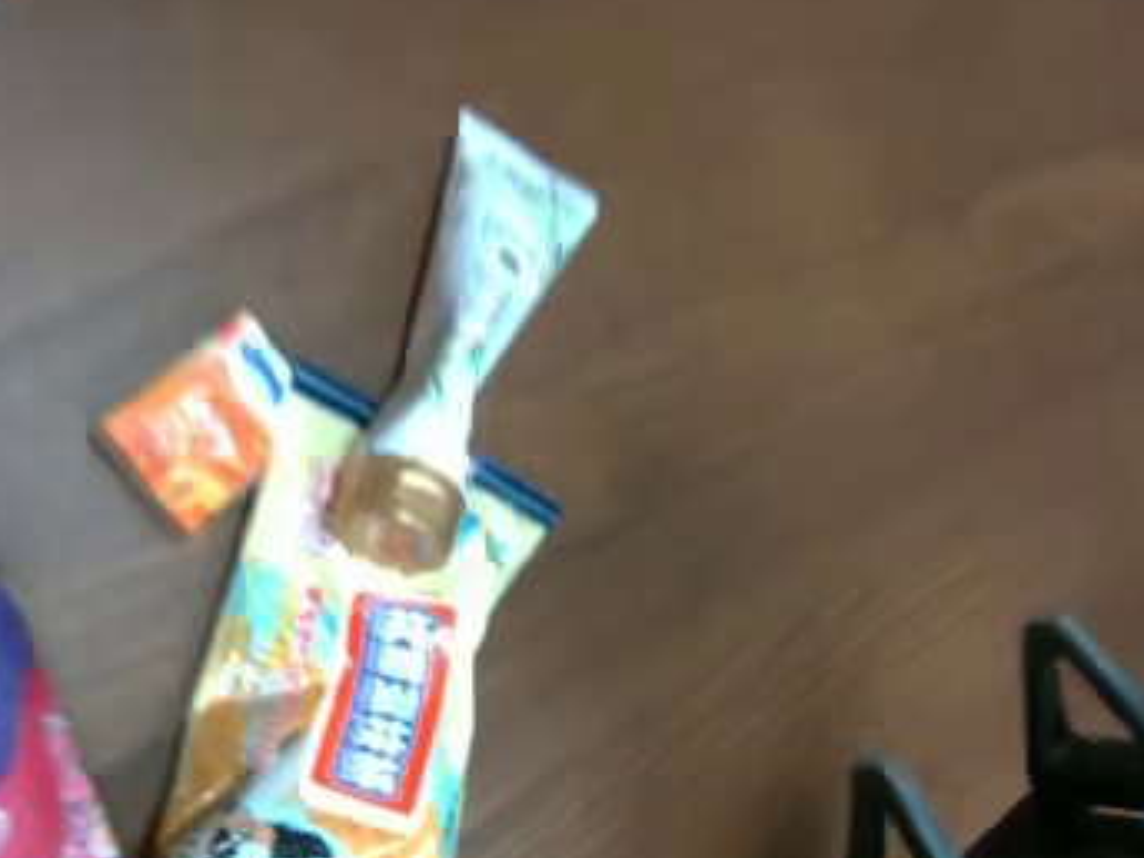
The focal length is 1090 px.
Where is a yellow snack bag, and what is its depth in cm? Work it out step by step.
Position in the image: (307, 839)
Edges: (211, 640), (470, 725)
Size in pixels = √((470 − 211)² + (725 − 640)²) = 273 px
Actual size ≈ 10.7 cm
Distance from the camera = focal length × actual size ÷ size in pixels = 1090 × 10.7 ÷ 273 = 42.7 cm
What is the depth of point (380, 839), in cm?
40.9
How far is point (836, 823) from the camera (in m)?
0.563
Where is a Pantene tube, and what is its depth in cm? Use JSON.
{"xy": [513, 221], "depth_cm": 47.0}
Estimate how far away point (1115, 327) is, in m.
0.683
